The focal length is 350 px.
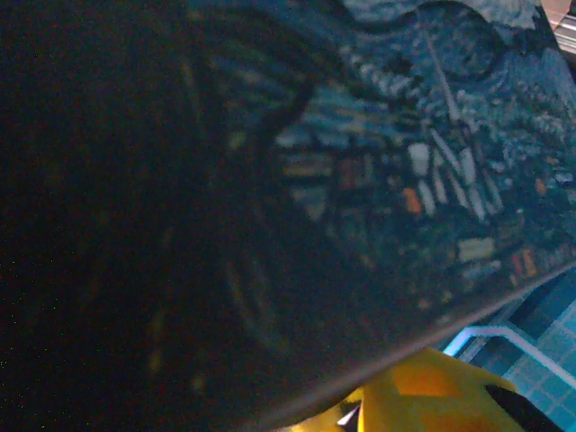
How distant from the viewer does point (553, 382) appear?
1.920ft

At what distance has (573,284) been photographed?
0.60 m

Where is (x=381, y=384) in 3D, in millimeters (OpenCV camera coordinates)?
(17, 30, 62)

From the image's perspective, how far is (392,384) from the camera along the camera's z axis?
6.2cm

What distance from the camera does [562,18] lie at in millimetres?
598

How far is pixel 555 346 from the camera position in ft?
1.95

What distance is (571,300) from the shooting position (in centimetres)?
59.5

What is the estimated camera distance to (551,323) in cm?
60.3

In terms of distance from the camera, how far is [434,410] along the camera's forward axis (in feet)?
0.18

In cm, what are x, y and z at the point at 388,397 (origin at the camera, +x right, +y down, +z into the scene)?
(1.7, 3.0, 5.8)

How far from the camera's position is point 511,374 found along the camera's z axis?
618 mm

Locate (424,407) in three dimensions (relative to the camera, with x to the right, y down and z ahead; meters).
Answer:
(0.022, 0.031, 0.055)
